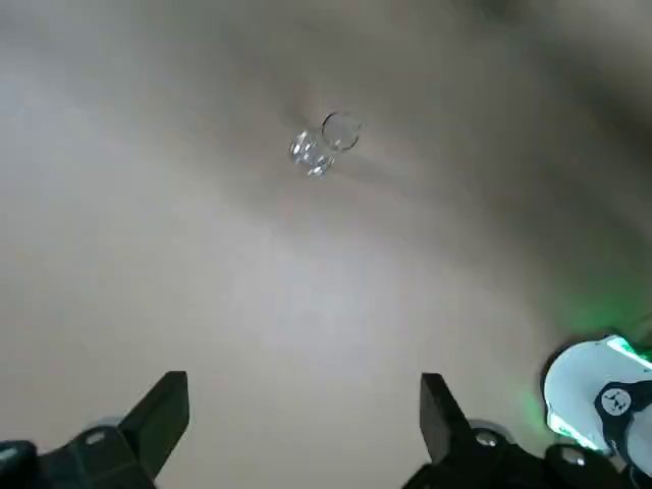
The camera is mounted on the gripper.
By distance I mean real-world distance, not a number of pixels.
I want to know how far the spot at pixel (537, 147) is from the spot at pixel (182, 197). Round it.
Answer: 52 cm
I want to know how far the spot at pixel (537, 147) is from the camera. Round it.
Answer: 59 cm
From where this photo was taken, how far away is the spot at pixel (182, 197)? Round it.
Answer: 53 cm
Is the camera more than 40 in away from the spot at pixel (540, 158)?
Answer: no
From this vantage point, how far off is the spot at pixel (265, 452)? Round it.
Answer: 60 cm
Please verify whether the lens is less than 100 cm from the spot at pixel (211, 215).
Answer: yes
